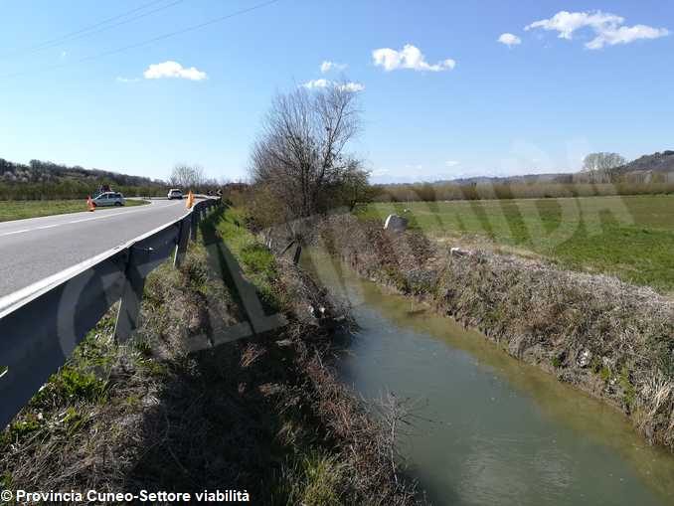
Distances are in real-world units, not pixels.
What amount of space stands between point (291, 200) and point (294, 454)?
62.4ft

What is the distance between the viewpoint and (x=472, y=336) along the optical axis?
10.7m

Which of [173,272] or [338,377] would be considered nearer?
[173,272]

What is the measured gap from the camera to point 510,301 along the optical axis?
10.5 meters

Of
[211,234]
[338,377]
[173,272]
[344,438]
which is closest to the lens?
[344,438]

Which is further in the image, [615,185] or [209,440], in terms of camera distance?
[615,185]

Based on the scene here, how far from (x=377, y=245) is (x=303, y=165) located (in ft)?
20.9

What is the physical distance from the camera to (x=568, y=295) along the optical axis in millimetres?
9172

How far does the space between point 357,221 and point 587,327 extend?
14419 mm

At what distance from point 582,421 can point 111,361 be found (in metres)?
6.86

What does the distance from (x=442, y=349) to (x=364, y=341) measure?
171 cm

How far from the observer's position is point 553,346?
29.3 feet

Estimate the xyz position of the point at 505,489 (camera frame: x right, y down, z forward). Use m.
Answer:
(2.00, 2.80, 5.43)

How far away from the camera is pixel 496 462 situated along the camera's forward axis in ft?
19.4

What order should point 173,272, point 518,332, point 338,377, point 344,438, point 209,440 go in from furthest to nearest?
point 518,332 → point 338,377 → point 173,272 → point 344,438 → point 209,440

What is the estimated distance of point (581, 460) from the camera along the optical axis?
614cm

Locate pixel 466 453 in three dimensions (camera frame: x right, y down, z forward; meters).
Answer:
(1.71, 2.65, 6.04)

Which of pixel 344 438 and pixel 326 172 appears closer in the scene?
pixel 344 438

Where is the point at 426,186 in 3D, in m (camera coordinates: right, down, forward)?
(8.92, -6.60, 45.38)

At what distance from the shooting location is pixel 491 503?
17.1ft

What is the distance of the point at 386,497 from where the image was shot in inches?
165

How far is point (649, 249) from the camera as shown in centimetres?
1438

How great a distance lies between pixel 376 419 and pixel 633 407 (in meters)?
4.29
